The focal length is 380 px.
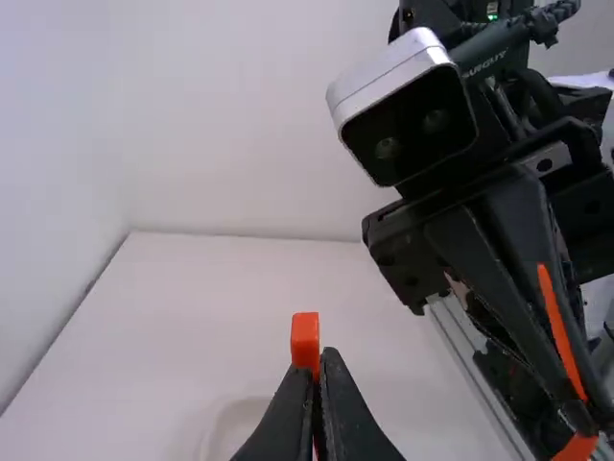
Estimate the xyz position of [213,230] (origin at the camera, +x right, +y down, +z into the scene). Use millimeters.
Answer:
(-265, -11, 976)

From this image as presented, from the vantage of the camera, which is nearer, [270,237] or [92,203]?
[92,203]

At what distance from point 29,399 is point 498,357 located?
0.682 metres

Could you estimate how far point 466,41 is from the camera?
123 millimetres

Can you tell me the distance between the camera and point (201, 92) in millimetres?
822

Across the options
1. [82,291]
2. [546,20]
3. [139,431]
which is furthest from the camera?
[82,291]

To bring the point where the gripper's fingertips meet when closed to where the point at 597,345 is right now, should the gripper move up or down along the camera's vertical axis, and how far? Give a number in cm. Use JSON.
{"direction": "down", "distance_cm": 10.5}

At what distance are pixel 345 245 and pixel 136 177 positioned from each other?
549mm

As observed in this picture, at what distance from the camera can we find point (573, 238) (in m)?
0.162

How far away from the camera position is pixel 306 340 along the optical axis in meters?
0.074

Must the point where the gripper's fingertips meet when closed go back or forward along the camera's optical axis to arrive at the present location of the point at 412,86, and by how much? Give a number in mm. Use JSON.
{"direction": "forward", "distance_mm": 19}

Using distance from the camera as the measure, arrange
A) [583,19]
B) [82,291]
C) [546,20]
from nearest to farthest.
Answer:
[546,20], [82,291], [583,19]

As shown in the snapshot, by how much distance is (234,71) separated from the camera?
2.667ft

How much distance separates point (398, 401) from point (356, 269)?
384mm

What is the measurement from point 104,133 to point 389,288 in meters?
0.708

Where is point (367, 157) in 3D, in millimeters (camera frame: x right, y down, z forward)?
(18, -27, 131)

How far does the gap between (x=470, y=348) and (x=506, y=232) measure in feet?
1.953

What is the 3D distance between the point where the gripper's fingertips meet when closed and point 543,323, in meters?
0.072

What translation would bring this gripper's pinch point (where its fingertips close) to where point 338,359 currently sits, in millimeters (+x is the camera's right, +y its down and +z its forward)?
(5, -6, -10)

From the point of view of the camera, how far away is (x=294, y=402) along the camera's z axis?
67 mm

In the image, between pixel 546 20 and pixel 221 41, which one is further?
pixel 221 41

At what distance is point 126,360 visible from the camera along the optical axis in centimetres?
57.7

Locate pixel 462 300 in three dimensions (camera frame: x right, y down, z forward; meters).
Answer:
(0.066, 0.030, 0.167)

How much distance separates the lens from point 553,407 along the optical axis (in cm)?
49.6

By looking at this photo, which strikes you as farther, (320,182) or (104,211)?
(320,182)

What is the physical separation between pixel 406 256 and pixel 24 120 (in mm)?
606

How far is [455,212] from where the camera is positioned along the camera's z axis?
147 mm
